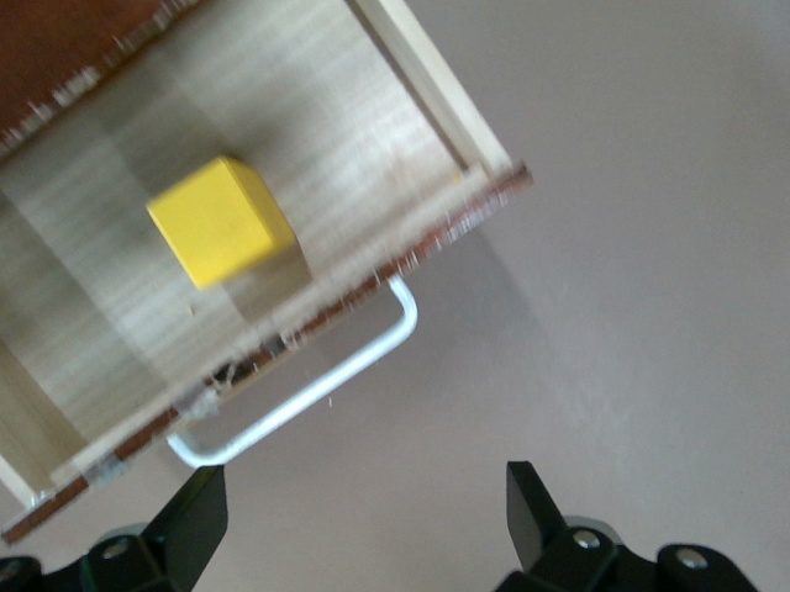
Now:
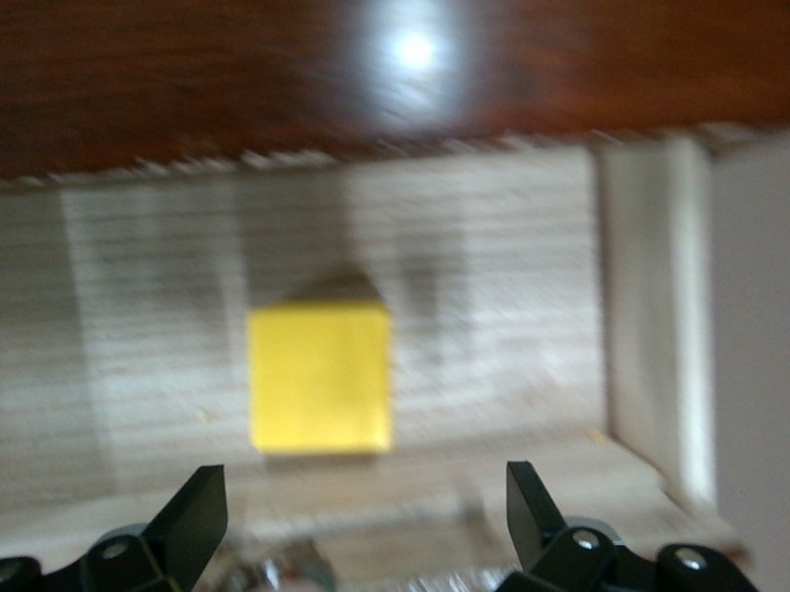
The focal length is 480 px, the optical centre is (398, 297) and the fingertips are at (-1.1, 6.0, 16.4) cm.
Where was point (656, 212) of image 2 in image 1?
out of view
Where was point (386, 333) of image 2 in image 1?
[237, 173]
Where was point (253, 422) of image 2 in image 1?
[189, 272]
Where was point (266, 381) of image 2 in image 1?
[181, 246]
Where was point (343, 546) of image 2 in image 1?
[292, 326]
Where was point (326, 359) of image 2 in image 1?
[209, 211]
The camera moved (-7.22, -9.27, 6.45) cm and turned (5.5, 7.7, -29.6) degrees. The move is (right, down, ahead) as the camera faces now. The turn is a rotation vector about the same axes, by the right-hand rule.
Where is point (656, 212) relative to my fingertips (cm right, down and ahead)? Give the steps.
Match in image 1: out of view, so can't triangulate
Depth by eye ≈ 18.0 cm
Right of the camera = (x − centre x) × depth / focal length = (656 − 398) × 18.0 / 480 = 9.7 cm
Down from the camera = (y − centre y) × depth / focal length = (212 − 297) × 18.0 / 480 = -3.2 cm
Offset = (right, down, depth) − fingertips = (9.7, -3.2, 18.0) − (-1.1, 6.0, 16.4) = (10.8, -9.2, 1.6) cm
Between the fingers? no
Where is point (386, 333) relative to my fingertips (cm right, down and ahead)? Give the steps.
Match in image 1: (237, 173)
Lens distortion: small
With the camera's turn undone = (237, 173) rotated by (-5.5, -7.7, 29.6) degrees = (244, 135)
Parallax in y = 135 − 333 = -198 px
Pixels from centre = 135 − 297 = -162 px
Depth = (focal length × move down − pixels from centre × move ahead) / parallax = (480 × (-9.27) − (-162) × 6.45) / (-198) = (-4449.6 − (-1044.9)) / (-198) = -3404.7 / (-198) = 17.2 cm
Right of the camera = (x − centre x) × depth / focal length = (386 − 398) × 17.2 / 480 = -0.4 cm
Down from the camera = (y − centre y) × depth / focal length = (333 − 297) × 17.2 / 480 = 1.3 cm
Offset = (right, down, depth) − fingertips = (-0.4, 1.3, 17.2) − (-1.1, 6.0, 16.4) = (0.7, -4.7, 0.8) cm
Between the fingers? no
